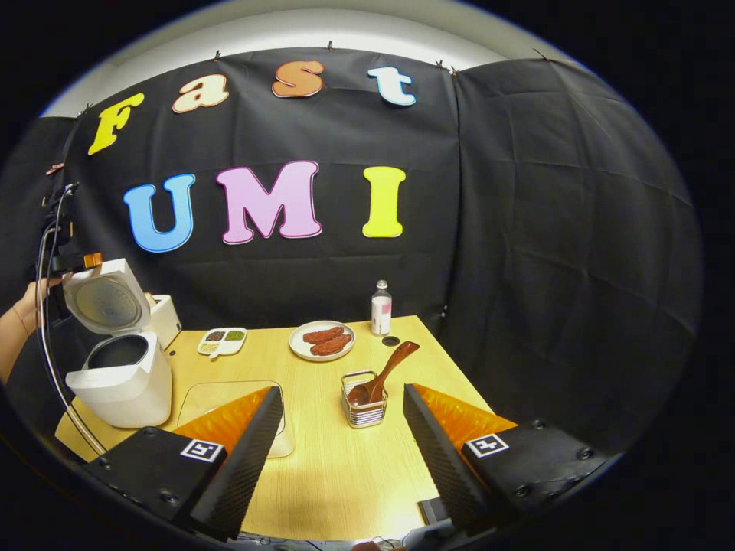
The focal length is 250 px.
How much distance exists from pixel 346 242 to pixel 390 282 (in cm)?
26.3

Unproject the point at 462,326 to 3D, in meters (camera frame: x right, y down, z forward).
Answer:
(0.444, 0.260, 1.051)

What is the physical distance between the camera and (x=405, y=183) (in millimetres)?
898

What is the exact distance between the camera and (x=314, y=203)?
2.689 ft

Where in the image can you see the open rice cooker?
[122,375]

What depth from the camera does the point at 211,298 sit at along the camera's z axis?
2.663ft

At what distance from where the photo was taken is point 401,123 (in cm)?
82.1

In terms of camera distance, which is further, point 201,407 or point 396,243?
point 396,243

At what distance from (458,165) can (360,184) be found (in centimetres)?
49.4

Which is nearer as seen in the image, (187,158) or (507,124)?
(187,158)

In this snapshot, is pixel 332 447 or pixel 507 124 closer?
pixel 332 447

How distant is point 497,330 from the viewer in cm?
89.9

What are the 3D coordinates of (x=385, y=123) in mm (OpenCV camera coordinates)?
(92, -685, 802)

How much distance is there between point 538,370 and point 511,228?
2.068 ft

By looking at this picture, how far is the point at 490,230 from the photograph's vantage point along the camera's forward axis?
903 mm

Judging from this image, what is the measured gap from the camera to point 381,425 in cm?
41.0

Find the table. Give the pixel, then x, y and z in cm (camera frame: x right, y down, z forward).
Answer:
(338, 467), at (-3.7, 38.3, 30.3)

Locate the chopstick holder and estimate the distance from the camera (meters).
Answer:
(364,409), 0.390 meters

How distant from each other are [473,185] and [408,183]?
30.4 cm

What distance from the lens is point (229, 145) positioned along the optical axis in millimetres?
653
